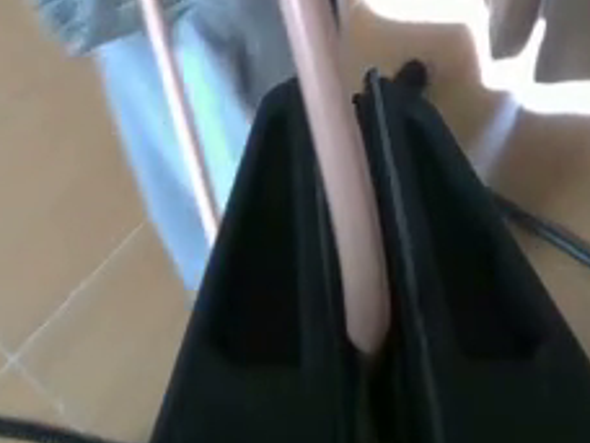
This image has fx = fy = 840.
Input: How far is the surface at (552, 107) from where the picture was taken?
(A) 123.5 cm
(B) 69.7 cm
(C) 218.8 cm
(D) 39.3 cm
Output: (A) 123.5 cm
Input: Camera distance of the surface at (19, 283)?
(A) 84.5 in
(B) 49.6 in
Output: (B) 49.6 in
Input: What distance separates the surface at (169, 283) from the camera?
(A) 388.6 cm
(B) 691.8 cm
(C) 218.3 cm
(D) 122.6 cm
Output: (D) 122.6 cm
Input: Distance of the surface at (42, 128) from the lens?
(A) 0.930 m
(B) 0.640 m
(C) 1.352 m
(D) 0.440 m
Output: (C) 1.352 m
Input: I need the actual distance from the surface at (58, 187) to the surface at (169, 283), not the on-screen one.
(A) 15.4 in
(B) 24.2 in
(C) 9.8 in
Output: (C) 9.8 in
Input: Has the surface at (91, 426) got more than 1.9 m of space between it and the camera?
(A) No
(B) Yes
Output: (A) No
